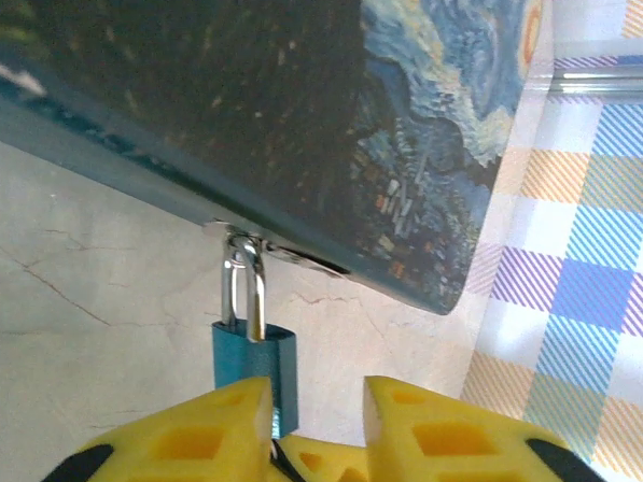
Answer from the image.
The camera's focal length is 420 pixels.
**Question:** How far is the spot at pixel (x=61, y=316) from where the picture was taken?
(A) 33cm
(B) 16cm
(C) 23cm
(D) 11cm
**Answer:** D

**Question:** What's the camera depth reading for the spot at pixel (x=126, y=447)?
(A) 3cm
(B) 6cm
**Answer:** B

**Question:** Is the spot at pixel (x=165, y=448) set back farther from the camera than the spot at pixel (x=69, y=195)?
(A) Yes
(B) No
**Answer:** B

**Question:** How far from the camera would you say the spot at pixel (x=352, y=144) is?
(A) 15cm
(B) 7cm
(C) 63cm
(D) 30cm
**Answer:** B

